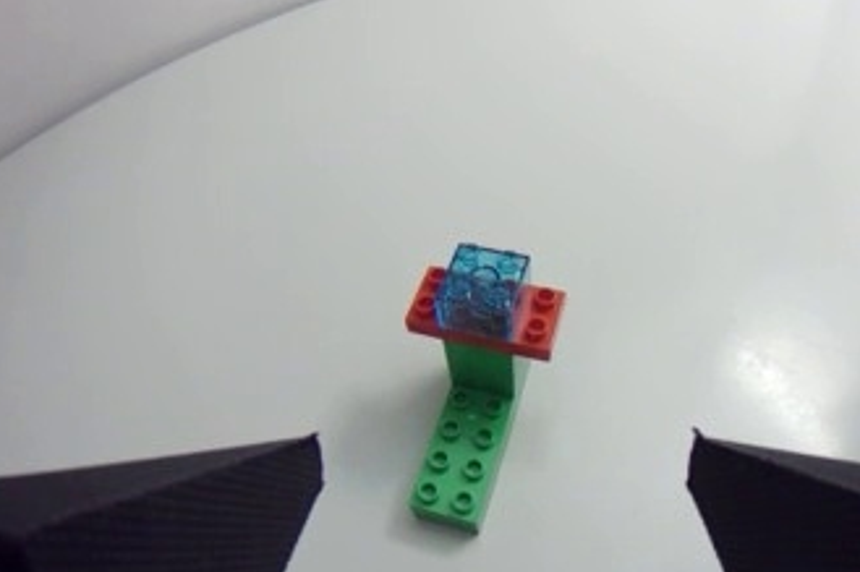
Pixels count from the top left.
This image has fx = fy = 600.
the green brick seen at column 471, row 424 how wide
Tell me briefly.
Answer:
The green brick seen at column 471, row 424 has a width of 32 millimeters.
